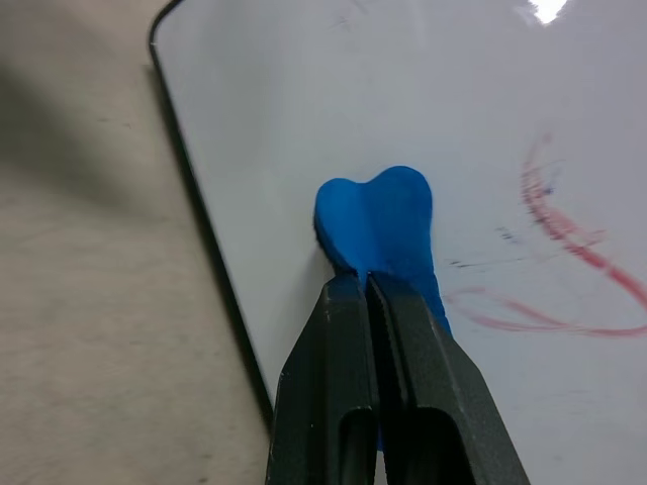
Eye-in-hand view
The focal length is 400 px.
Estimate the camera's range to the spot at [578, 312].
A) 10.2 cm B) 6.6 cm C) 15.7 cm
A) 10.2 cm
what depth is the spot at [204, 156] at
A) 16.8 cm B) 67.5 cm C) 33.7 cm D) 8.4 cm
A) 16.8 cm
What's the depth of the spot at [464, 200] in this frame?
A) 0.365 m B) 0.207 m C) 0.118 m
C) 0.118 m
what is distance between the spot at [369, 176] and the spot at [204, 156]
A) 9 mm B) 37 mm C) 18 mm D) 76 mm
D) 76 mm
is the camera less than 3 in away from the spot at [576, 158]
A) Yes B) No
B) No
